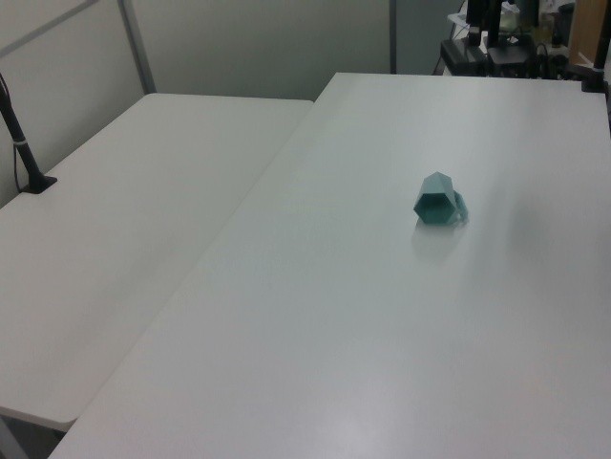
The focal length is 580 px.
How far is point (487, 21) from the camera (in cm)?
111.2
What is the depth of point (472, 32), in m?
1.037
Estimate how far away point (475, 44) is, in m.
1.053
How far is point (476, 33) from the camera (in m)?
1.036
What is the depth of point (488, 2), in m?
1.020
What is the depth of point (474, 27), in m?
1.031
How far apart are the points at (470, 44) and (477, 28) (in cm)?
3.5
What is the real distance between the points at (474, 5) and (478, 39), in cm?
6.9
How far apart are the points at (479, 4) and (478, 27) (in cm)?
5.0
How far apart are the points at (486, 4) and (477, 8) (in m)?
0.036
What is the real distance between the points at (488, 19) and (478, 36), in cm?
9.3
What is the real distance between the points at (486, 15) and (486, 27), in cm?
2.1
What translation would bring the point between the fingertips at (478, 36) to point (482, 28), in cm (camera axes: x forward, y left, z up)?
3.0, -1.6, 2.6
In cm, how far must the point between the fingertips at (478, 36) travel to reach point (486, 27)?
4.4
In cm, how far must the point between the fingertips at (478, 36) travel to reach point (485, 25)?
4.4
